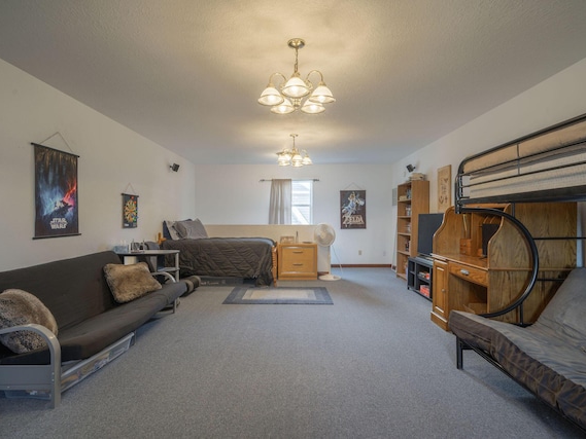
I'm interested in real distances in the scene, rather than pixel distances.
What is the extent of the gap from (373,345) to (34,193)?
336 cm

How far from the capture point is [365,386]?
2.05m

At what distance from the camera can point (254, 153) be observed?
5866 millimetres

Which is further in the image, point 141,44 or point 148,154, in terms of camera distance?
point 148,154

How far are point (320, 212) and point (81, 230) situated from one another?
4.86 meters

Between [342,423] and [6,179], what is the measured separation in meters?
3.11

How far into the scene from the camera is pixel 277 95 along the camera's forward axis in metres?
2.19

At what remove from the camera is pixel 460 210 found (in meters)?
2.73

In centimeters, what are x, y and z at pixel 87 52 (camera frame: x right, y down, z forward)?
(-156, -127, 224)

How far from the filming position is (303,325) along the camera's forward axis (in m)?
3.21

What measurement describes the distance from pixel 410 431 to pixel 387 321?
177 cm

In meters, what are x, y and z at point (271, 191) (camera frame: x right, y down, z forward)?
(-0.52, -0.66, 7.02)

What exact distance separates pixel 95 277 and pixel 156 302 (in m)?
0.65

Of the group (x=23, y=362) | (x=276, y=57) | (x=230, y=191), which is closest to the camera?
(x=23, y=362)

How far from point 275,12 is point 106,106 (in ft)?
8.35

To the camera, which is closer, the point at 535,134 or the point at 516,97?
the point at 535,134

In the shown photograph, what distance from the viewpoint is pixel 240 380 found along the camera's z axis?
2124 mm

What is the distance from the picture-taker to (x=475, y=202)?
8.21 feet

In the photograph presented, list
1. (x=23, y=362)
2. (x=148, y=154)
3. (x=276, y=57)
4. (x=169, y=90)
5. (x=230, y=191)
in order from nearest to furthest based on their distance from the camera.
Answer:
(x=23, y=362)
(x=276, y=57)
(x=169, y=90)
(x=148, y=154)
(x=230, y=191)

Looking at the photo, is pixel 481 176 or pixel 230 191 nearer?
pixel 481 176

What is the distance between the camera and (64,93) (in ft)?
9.79

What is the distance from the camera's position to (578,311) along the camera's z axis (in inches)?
81.0

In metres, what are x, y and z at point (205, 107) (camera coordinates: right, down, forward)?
(-0.99, -1.27, 3.35)
